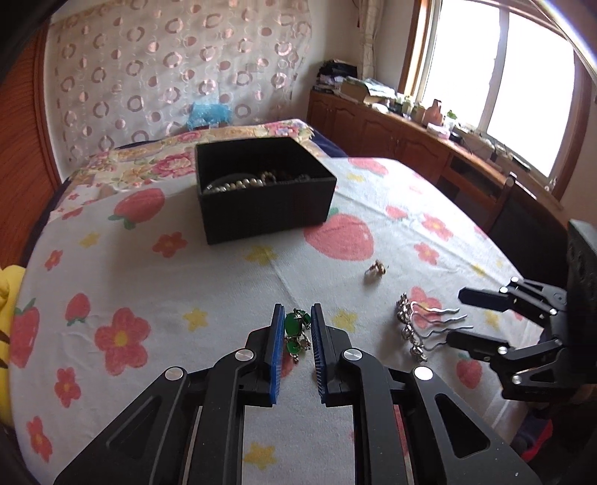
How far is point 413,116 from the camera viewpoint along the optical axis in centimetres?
138.4

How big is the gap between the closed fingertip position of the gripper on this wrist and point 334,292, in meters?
0.07

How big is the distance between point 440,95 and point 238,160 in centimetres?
202.9

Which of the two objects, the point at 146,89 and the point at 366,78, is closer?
the point at 146,89

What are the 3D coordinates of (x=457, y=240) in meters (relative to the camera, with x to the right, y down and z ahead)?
(0.231, -0.020, 0.275)

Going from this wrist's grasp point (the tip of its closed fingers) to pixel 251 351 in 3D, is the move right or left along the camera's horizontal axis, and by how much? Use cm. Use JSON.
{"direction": "left", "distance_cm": 1.7}

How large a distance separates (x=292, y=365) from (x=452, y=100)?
6.912 feet

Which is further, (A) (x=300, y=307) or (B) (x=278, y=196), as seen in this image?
(B) (x=278, y=196)

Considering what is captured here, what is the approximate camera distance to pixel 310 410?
4.81 inches

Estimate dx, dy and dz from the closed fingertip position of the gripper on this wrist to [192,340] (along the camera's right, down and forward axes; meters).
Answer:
(-0.075, 0.027, 0.013)

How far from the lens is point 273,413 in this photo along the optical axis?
118 millimetres

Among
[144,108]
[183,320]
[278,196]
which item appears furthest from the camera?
[144,108]

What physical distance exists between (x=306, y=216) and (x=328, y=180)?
4.4cm

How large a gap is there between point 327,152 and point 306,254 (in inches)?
41.87

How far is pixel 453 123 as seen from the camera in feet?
3.79

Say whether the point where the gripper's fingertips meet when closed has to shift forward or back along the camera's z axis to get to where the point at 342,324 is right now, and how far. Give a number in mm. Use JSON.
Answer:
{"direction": "forward", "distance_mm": 39}

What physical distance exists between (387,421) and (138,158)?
1337 mm

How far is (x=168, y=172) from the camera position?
834 mm

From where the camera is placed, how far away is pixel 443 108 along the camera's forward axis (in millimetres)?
1129

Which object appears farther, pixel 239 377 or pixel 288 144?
pixel 288 144

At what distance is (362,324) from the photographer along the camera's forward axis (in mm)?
171

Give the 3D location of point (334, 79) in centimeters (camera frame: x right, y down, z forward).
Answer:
(33.5, -160.9, 164.9)

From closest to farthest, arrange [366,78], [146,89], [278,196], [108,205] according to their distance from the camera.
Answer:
1. [278,196]
2. [108,205]
3. [146,89]
4. [366,78]

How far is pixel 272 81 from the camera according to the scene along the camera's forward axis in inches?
64.07

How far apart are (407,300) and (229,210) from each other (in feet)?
0.57

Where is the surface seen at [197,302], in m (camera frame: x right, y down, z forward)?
(-0.079, 0.038, 0.165)

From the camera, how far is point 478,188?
0.92 meters
